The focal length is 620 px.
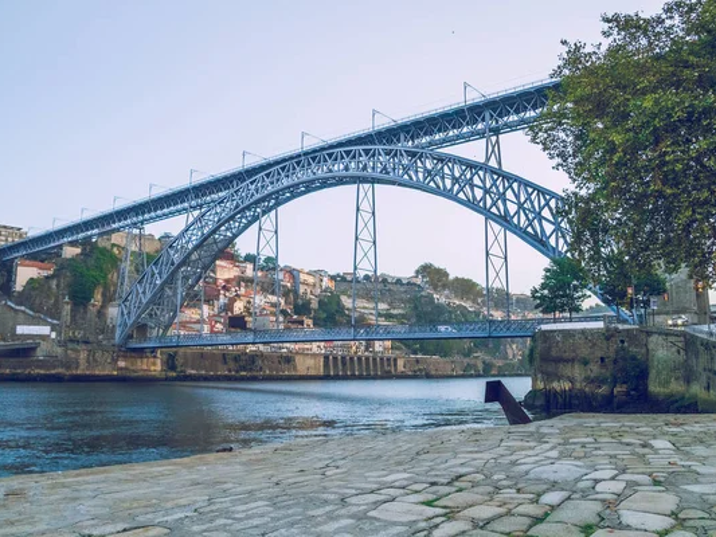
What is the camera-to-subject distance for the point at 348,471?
260 inches

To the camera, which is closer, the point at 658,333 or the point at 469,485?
the point at 469,485

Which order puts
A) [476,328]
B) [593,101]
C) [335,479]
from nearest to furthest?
[335,479], [593,101], [476,328]

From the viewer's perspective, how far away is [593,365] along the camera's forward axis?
75.9ft

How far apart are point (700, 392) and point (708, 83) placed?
31.6 feet

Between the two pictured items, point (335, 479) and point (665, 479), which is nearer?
point (665, 479)

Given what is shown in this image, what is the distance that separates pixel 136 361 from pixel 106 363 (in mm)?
3137

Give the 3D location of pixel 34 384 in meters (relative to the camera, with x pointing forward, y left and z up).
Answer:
(51.42, 26.89, -9.65)

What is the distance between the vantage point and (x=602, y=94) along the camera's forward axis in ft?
45.0

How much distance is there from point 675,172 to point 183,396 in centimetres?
3458

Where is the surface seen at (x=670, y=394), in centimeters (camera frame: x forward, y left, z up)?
(1984, -995, -399)

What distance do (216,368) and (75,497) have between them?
66.4m

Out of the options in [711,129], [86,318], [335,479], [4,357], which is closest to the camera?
[335,479]

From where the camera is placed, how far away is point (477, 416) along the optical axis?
87.4 ft

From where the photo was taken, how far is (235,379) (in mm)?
72143

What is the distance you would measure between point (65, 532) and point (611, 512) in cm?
386

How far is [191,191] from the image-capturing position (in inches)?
2294

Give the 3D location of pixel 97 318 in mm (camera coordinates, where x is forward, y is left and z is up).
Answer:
(73825, 31053, -6000)

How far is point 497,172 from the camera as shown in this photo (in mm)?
37065

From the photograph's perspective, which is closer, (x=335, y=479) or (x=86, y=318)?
(x=335, y=479)

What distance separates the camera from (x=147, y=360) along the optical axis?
2516 inches

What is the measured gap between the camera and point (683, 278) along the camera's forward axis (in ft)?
112

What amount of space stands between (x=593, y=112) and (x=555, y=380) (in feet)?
42.9
